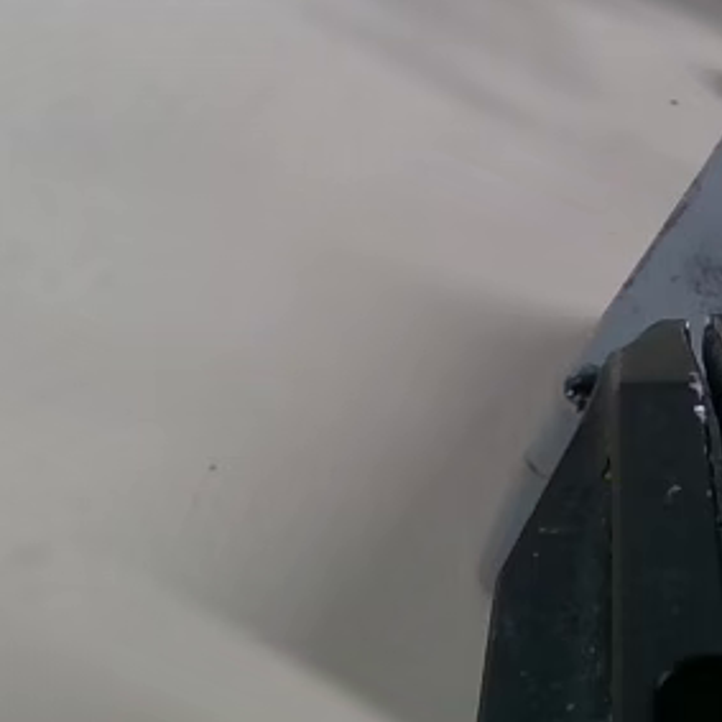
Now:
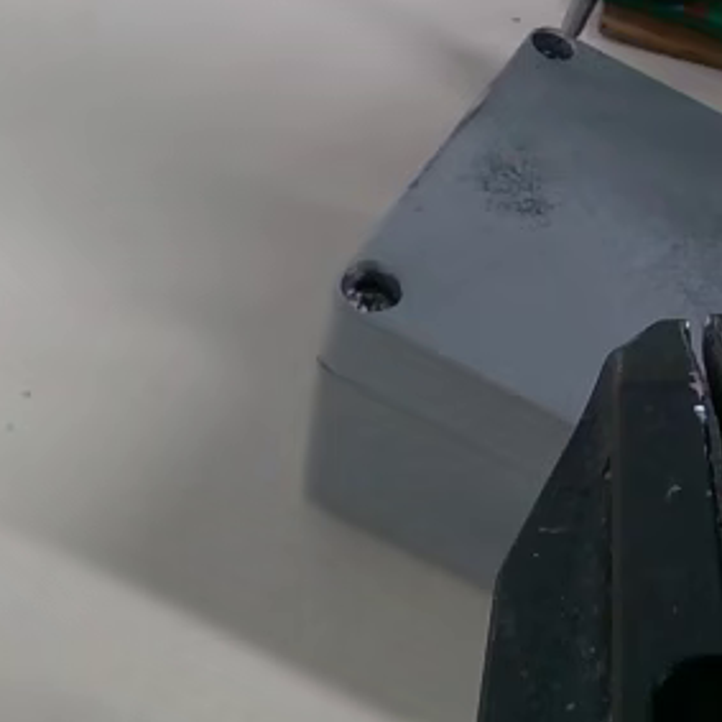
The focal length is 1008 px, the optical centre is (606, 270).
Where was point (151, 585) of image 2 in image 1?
[333, 676]
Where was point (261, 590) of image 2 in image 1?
[440, 688]
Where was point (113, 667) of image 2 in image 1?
out of view
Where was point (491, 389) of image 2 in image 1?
hidden
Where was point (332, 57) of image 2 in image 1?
[500, 136]
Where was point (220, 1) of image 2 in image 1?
[393, 77]
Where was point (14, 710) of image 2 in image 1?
out of view
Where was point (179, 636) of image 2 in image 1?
out of view
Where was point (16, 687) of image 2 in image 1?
out of view
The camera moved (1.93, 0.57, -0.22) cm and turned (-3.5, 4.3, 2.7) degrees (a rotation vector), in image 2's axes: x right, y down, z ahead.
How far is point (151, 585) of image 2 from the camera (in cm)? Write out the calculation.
Same point in image 1: (333, 676)
Lens distortion: small
With the camera's turn undone = (333, 676) rotated by (3.5, -4.3, -2.7) degrees = (276, 628)
Disparity in x = 276 − 151 = 125 px
Pixels from centre = 276 − 606 = -330 px
Depth = (focal length × move right − pixels from centre × move ahead) / disparity = (1008 × 1.93 − (-330) × (-0.22)) / 125 = (1945.44 − 72.6) / 125 = 1872.84 / 125 = 15.0 cm
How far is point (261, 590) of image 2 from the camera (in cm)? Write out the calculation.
Same point in image 1: (440, 688)
Lens distortion: small
With the camera's turn undone = (440, 688) rotated by (3.5, -4.3, -2.7) degrees = (384, 632)
Disparity in x = 384 − 261 = 123 px
Pixels from centre = 384 − 606 = -222 px
Depth = (focal length × move right − pixels from centre × move ahead) / disparity = (1008 × 1.93 − (-222) × (-0.22)) / 123 = (1945.44 − 48.84) / 123 = 1896.6 / 123 = 15.4 cm
